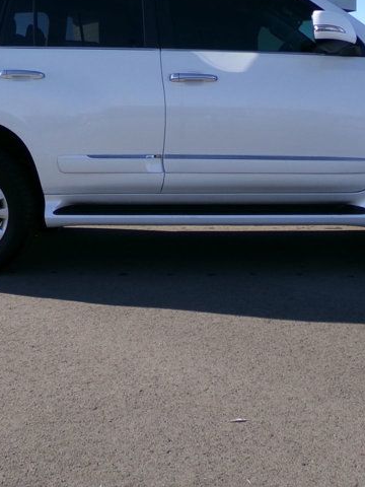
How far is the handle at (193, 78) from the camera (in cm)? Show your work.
Edge pixels: (168, 77), (217, 77)
Real size ≈ 26.3 cm
Size in pixels = 217 - 168 = 49 px
Focal length ≈ 720 px
Depth = focal length · real size / size in pixels = 720 · 26.3 / 49 = 386.4 cm
